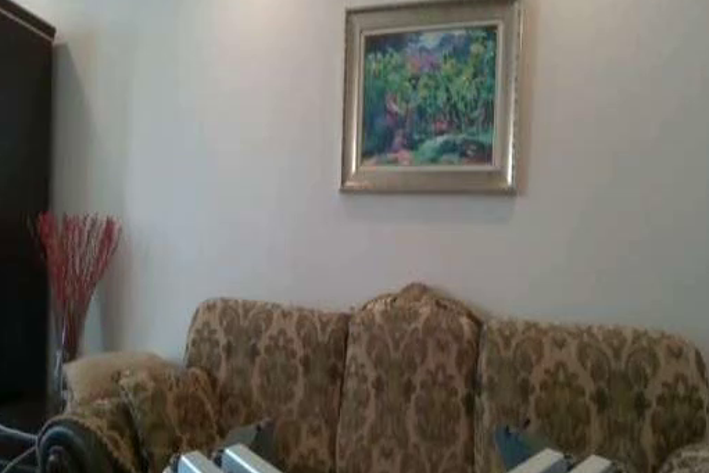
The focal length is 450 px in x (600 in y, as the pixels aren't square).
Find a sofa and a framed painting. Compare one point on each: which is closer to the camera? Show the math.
Sofa: at (462, 387), depth ~ 173.9 cm
Framed painting: at (432, 93), depth ~ 207.6 cm
Depths: 173.9 < 207.6
Closer to the camera: sofa
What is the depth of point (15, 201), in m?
2.457
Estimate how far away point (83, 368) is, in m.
2.029
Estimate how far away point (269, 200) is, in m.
2.309
